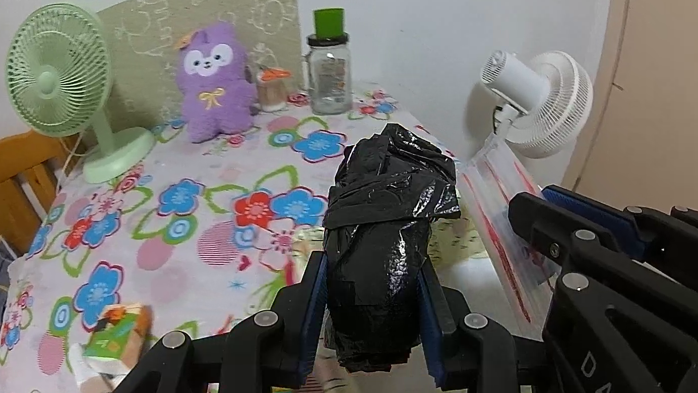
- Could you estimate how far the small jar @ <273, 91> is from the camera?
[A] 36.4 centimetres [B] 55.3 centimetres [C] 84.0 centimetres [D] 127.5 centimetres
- [B]
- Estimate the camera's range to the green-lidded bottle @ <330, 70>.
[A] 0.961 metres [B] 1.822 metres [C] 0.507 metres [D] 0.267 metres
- [C]
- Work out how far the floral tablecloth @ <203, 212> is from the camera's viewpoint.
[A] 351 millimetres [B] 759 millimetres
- [A]
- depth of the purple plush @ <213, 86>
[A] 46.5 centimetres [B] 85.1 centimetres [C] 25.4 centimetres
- [A]
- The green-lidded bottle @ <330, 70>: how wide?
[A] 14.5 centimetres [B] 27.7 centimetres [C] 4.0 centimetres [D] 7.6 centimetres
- [D]
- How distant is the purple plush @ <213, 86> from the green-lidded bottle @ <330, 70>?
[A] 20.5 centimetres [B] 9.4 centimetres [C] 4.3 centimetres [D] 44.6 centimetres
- [A]
